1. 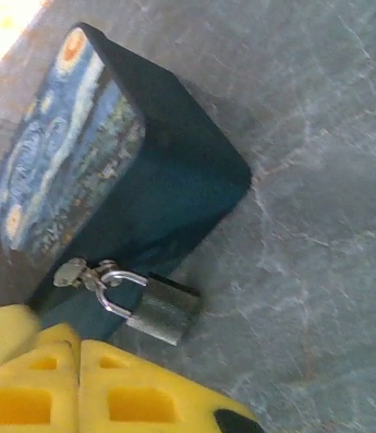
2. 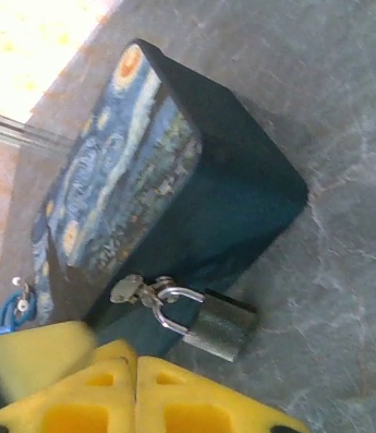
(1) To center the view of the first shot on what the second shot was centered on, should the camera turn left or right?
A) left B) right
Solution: A)
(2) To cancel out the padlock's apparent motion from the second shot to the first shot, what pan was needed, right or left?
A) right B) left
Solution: B)
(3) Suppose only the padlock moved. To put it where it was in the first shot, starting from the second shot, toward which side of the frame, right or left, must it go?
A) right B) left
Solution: B)
